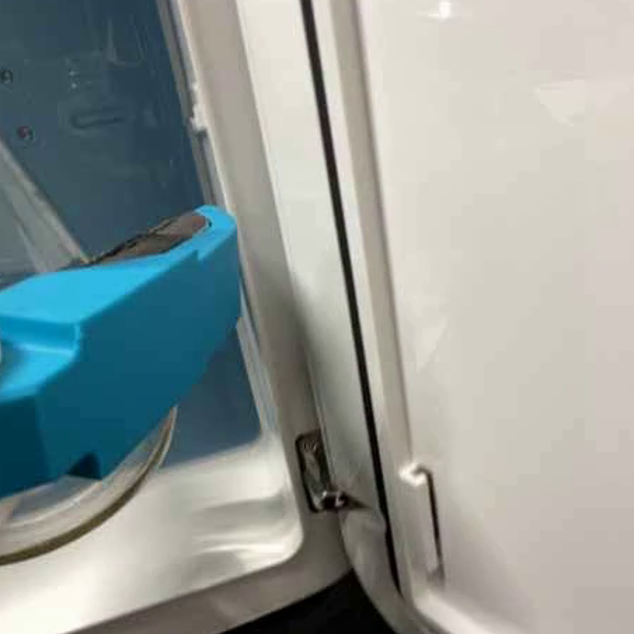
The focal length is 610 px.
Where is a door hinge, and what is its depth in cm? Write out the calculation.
Location: (324, 498)
Endpoints: (299, 436), (334, 510)
Span in the image = sqrt((334 - 299)**2 + (510 - 436)**2) = 82 px
Actual span ~ 2.9 cm
Depth = focal length * actual span / span in the image = 610 * 2.9 / 82 = 21.6 cm
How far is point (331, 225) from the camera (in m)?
0.16
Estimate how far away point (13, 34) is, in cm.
33.0
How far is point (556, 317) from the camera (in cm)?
12.5
